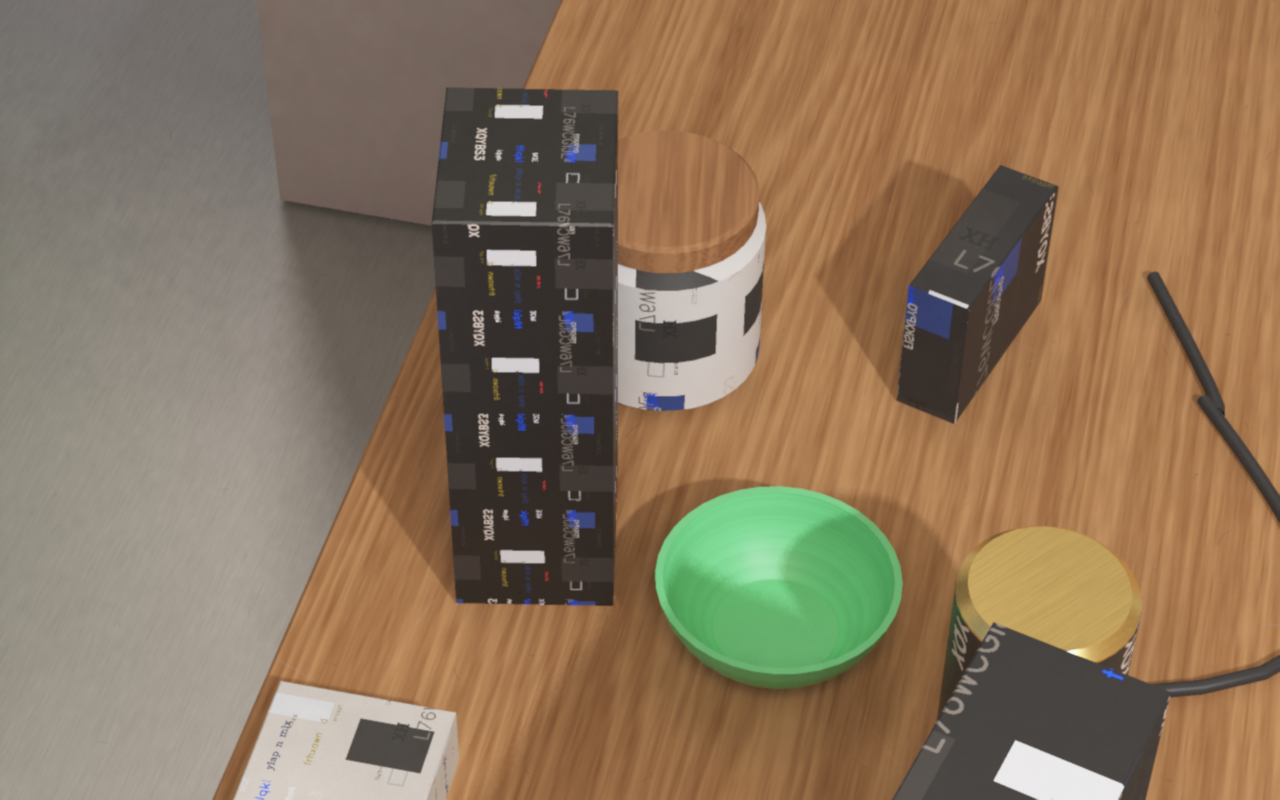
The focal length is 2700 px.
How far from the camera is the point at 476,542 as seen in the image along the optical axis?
1080 mm

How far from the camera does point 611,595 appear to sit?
110.2cm

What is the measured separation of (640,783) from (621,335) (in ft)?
0.68

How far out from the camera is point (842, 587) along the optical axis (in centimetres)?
110.3

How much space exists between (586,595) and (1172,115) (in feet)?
1.40

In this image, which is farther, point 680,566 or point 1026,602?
point 680,566

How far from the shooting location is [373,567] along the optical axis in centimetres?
112.1

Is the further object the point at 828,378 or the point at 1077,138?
the point at 1077,138

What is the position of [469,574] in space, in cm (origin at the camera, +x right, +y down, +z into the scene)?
(-6.9, 7.1, 109.4)

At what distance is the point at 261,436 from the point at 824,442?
1.18 m

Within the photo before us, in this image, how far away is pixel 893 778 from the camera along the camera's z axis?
1.05m

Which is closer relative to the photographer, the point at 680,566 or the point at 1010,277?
the point at 680,566

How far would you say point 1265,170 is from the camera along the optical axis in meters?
1.30

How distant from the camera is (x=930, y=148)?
1.31 meters

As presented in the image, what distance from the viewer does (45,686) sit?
209.5 centimetres

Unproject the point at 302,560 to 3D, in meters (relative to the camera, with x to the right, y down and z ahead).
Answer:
(-0.274, 0.130, 2.188)

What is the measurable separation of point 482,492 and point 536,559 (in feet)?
0.14
